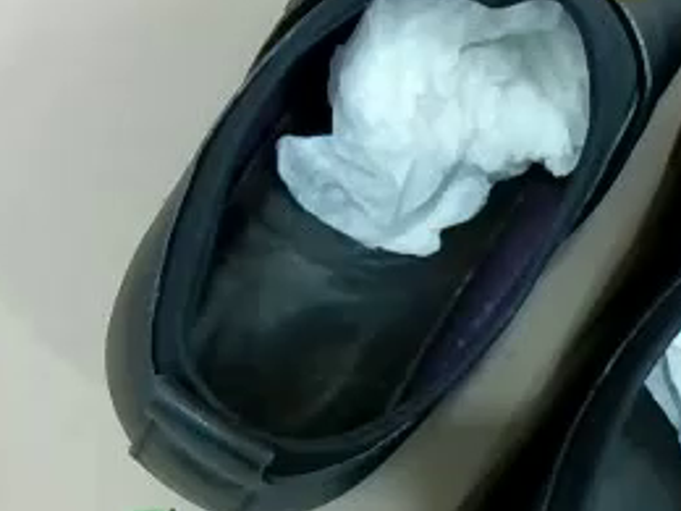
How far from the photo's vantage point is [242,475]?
163 millimetres

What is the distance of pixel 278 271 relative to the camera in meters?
0.223

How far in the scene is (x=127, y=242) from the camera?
0.260 m

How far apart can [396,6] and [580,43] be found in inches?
1.61

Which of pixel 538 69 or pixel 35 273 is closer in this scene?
pixel 538 69

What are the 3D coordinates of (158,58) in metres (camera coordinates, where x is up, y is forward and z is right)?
(0.056, 0.268, -0.053)

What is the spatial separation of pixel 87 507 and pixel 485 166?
13.9 cm

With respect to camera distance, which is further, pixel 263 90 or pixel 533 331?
pixel 533 331

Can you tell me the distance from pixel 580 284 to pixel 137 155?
131 millimetres

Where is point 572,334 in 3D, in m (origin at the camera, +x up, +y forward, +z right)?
(-0.022, 0.264, 0.065)

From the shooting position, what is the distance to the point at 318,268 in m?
0.225

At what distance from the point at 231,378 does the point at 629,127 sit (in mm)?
102

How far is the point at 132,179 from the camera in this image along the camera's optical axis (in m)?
0.262

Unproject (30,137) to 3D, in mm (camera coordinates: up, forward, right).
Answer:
(33, 262, -89)

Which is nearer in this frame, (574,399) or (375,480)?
(574,399)

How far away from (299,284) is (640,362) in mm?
82

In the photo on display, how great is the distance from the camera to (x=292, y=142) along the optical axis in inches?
8.86

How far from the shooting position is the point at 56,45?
0.874ft

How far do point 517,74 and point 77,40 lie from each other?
0.439 ft

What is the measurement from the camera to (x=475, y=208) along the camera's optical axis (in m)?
0.229

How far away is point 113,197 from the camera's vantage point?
26.1 centimetres
